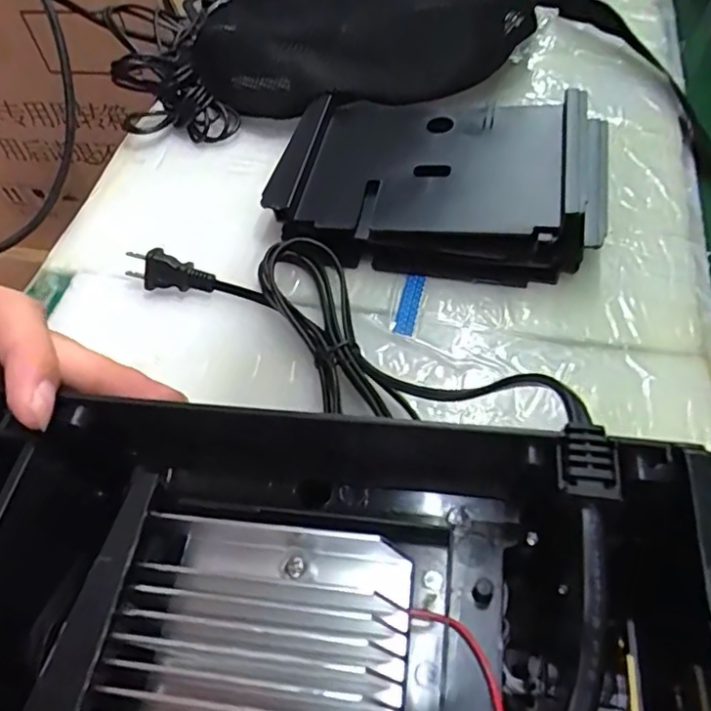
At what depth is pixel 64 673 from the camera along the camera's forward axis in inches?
5.68

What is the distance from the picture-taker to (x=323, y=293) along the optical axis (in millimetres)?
359

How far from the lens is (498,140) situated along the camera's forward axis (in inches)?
15.31

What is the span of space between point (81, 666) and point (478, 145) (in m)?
0.366

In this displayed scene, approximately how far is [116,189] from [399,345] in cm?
28.9

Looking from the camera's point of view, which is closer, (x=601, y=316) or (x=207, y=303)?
(x=601, y=316)

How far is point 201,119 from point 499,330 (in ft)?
1.022

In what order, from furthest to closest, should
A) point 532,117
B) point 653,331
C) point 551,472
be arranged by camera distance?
point 532,117
point 653,331
point 551,472

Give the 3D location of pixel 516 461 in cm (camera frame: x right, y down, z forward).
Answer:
(4.2, 2.8, 15.6)

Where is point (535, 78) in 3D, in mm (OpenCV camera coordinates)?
(148, -228, 486)

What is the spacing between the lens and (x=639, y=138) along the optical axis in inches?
16.40

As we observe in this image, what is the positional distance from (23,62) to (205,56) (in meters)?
0.257

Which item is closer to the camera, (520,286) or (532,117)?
(520,286)

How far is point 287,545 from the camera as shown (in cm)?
17.4

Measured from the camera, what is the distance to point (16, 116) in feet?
2.242

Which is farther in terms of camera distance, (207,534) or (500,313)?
(500,313)

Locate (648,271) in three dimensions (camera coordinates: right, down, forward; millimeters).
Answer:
(178, -51, 359)

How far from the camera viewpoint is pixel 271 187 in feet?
1.254

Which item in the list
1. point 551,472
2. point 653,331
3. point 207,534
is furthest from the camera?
point 653,331

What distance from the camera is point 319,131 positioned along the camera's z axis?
16.51 inches

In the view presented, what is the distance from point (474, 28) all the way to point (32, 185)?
585mm

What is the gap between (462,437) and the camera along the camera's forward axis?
0.521ft
